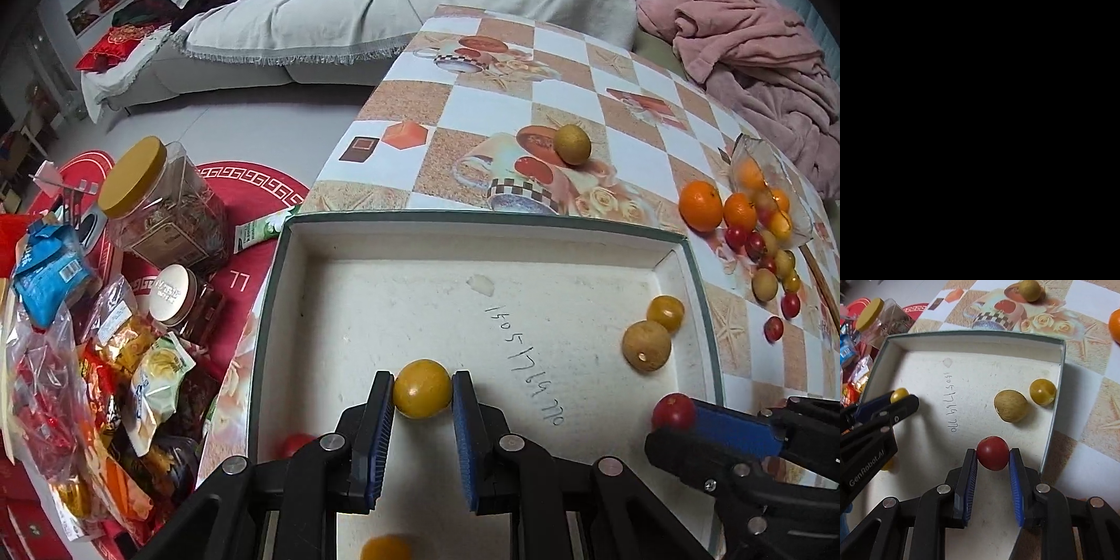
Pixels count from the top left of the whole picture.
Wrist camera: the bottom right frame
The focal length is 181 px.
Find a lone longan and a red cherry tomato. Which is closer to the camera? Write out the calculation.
Lone longan: at (1030, 290), depth ≈ 16.3 cm
Red cherry tomato: at (992, 452), depth ≈ 11.4 cm
Depths: 11.4 < 16.3
Answer: red cherry tomato
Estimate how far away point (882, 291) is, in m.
1.60
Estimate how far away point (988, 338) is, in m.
0.15
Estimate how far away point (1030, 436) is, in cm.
14.5
